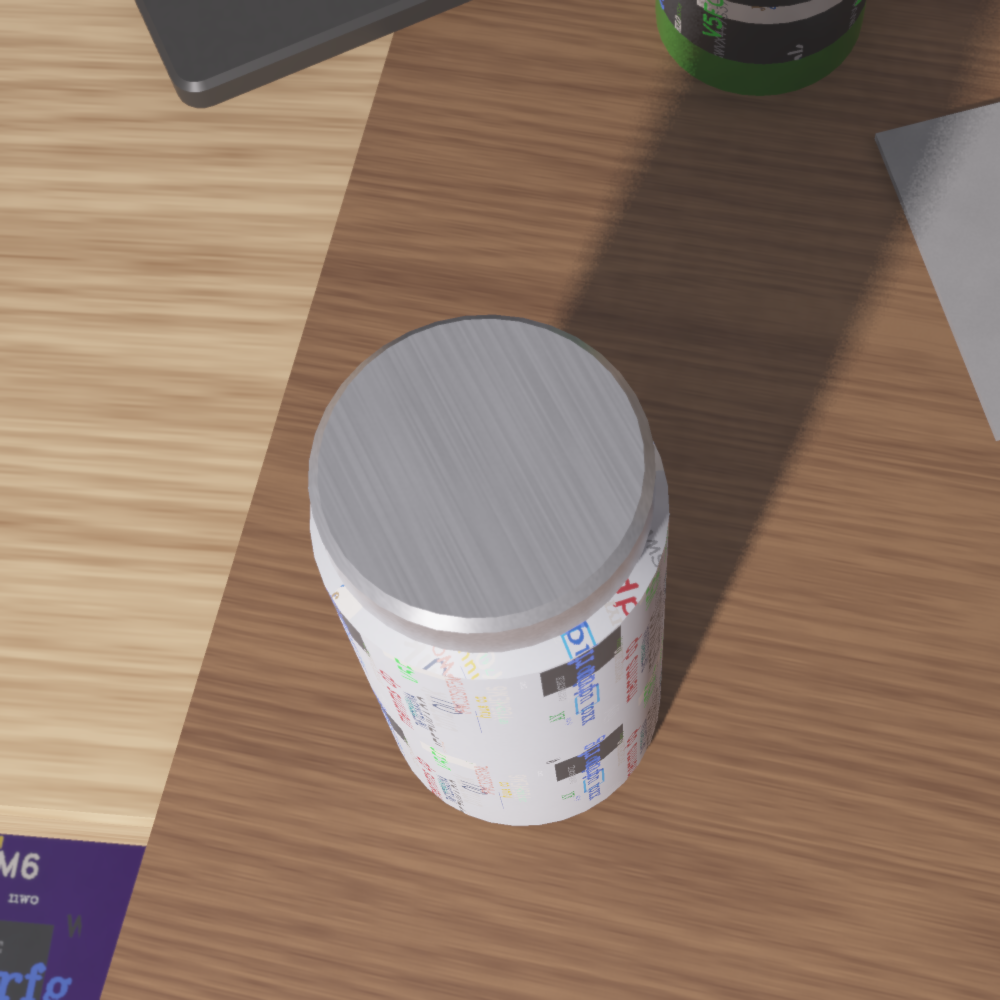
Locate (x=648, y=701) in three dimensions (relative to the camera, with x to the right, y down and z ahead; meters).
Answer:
(0.033, 0.045, 0.398)

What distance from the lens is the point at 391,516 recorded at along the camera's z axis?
313 millimetres

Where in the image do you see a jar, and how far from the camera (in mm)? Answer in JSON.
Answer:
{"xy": [498, 560], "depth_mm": 308}

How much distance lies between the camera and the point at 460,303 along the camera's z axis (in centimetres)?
49.4

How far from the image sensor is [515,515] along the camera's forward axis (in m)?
0.311

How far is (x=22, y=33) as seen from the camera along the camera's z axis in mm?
543

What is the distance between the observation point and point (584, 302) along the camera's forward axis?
1.612 ft

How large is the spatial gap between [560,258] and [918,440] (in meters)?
0.110

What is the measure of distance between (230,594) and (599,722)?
13.4 centimetres

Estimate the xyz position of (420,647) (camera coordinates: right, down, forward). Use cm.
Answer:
(-1.4, 2.7, 32.1)

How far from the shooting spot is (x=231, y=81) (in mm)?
519

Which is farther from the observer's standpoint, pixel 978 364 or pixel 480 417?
pixel 978 364

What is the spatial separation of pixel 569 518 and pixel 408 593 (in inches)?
1.22

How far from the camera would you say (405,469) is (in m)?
0.316

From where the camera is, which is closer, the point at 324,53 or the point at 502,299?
the point at 502,299

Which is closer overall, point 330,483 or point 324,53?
point 330,483

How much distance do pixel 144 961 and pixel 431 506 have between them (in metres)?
0.176

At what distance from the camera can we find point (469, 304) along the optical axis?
49.4 cm
